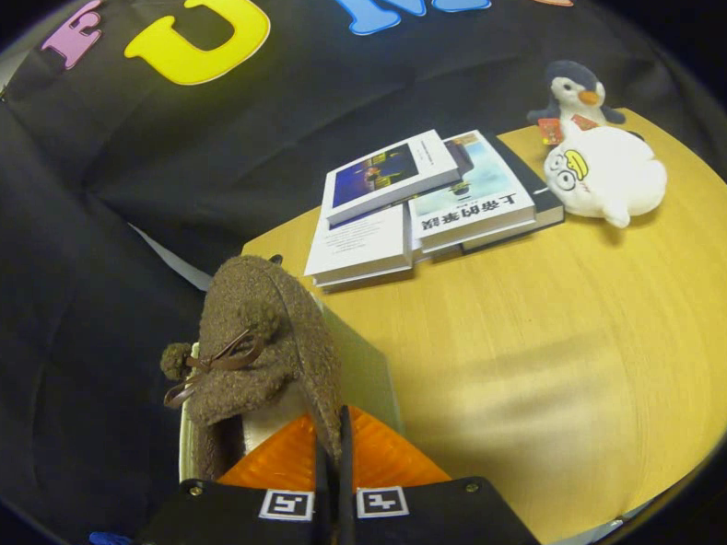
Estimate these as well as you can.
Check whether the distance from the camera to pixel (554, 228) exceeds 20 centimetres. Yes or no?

Yes

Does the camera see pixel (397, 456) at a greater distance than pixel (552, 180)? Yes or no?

No

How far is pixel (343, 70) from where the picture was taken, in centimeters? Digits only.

50.9

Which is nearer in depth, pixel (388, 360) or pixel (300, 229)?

pixel (388, 360)

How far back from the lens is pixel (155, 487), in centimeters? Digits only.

46.7

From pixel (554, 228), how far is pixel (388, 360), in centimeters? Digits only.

31.6

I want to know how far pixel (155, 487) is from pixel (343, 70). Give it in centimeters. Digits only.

129.7

